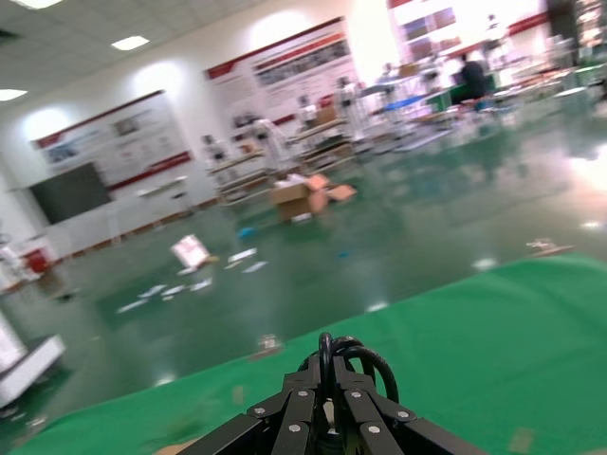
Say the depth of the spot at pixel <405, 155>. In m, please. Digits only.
6.3
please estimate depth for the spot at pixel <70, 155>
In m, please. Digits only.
7.0
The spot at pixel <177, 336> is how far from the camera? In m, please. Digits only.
2.9
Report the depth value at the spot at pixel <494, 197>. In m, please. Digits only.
3.3
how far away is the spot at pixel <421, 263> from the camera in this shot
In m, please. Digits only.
2.7
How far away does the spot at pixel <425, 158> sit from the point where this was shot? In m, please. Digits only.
5.6
